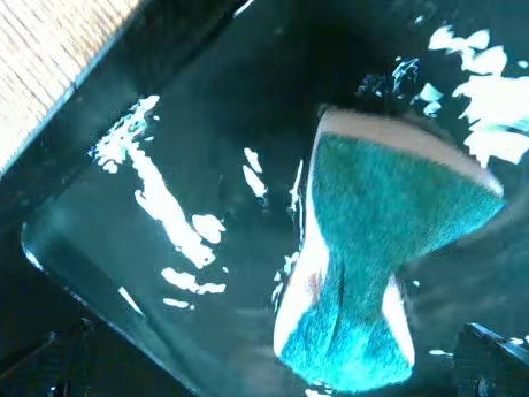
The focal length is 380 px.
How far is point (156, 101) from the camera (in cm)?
12.4
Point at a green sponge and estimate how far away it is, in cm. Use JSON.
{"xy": [389, 219], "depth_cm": 10.4}
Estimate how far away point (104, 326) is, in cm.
18.0
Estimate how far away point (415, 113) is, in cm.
11.4
